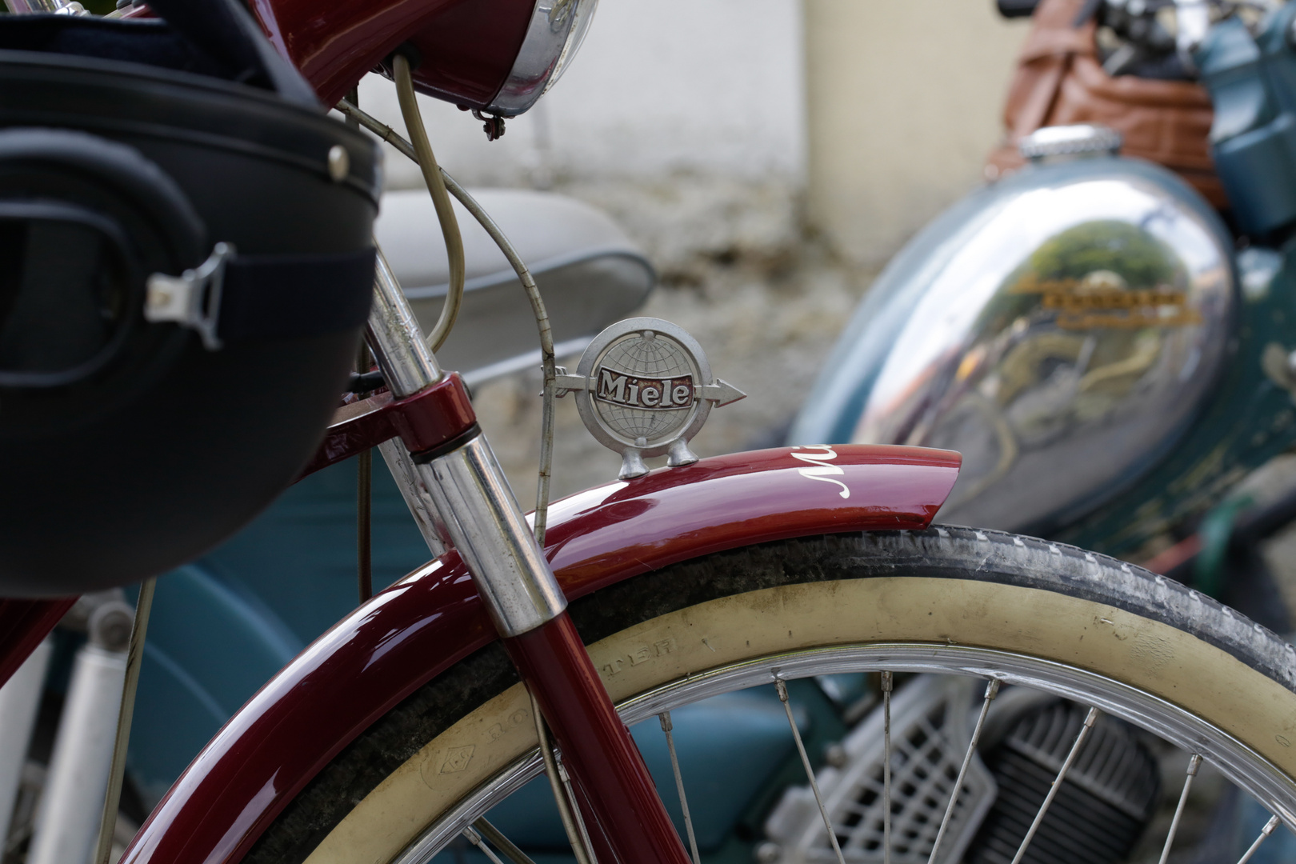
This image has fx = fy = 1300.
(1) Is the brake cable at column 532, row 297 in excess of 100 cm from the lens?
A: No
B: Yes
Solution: A
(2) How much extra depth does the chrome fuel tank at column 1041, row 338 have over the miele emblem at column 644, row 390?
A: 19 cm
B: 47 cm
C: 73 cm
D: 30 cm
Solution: B
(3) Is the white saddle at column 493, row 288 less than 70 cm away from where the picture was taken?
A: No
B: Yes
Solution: A
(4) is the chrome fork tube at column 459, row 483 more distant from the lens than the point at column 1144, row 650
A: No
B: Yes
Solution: A
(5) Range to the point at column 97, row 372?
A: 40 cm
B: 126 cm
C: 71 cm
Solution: A
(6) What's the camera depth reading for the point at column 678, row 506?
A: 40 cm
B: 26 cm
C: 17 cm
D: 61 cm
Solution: D
